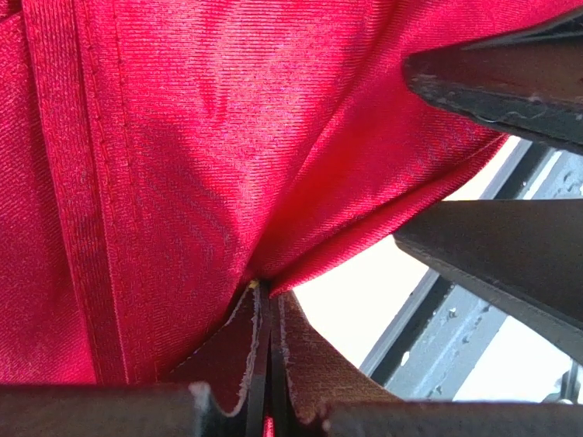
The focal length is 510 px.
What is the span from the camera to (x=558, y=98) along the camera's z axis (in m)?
0.091

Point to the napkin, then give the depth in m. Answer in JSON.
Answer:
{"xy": [1, 178], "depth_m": 0.087}

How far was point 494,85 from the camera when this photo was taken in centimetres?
9.8

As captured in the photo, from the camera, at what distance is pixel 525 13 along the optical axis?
0.486 ft

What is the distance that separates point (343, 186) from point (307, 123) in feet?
0.061

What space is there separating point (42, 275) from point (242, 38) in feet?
0.215

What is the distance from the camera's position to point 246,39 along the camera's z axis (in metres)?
0.111

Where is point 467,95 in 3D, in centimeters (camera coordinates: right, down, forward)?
(3.4, -2.4, 10.1)

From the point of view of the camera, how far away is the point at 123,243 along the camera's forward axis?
10.5 centimetres

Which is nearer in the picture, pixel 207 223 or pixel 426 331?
pixel 207 223

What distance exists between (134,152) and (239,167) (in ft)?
0.088

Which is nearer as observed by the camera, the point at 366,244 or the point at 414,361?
the point at 366,244

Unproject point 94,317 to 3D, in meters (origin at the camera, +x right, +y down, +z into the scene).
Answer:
(-0.043, 0.021, 0.107)

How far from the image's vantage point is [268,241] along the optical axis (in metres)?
0.132

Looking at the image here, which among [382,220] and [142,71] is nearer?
[142,71]

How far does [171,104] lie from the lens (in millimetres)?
103

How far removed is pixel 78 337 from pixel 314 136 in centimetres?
7.5

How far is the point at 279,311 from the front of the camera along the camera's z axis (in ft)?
0.377
